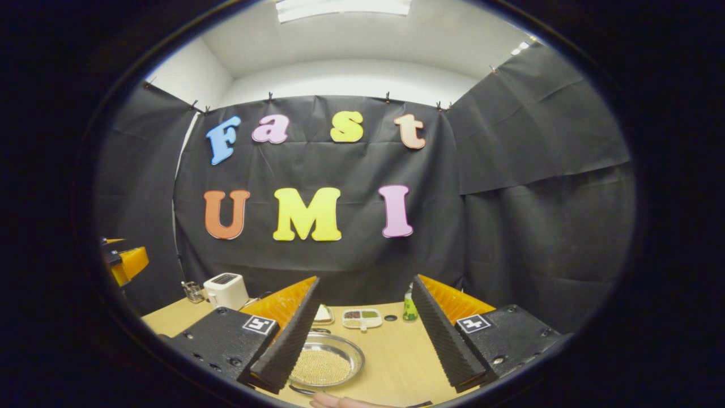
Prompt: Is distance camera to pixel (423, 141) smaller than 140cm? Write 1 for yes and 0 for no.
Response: 1

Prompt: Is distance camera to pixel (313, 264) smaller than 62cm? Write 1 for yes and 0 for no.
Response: 0

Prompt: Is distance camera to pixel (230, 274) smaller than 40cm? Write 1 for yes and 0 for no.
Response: 0

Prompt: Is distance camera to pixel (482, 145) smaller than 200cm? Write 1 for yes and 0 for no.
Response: 1

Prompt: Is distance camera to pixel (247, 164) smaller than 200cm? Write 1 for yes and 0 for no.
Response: 1

